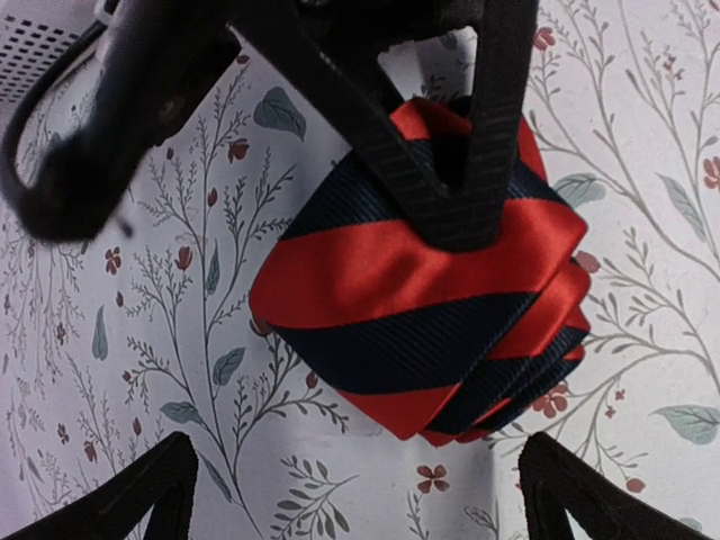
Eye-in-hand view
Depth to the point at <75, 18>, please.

About 17.6 cm.

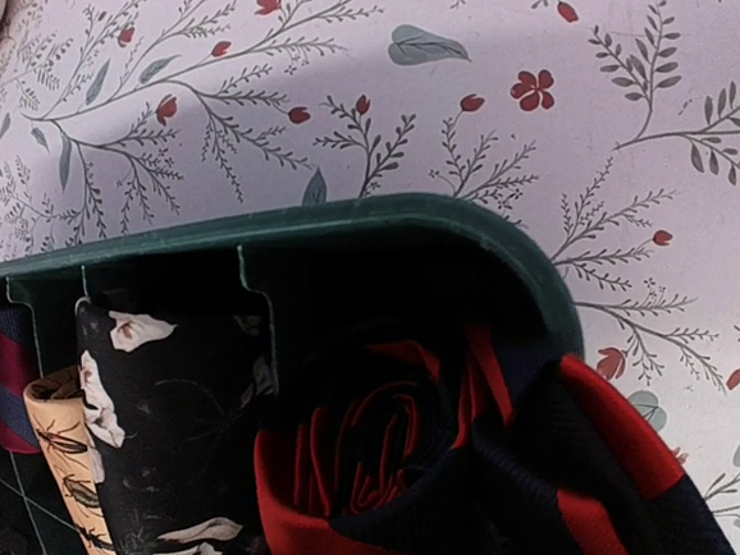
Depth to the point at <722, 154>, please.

About 11.6 cm.

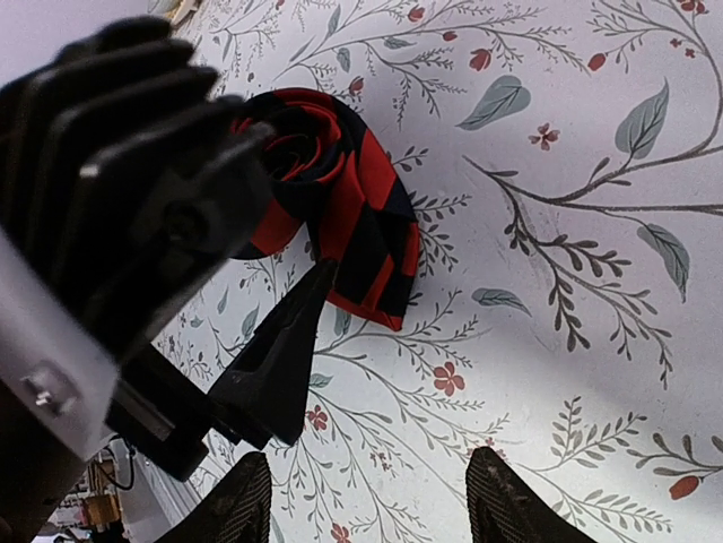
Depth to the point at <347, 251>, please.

About 17.5 cm.

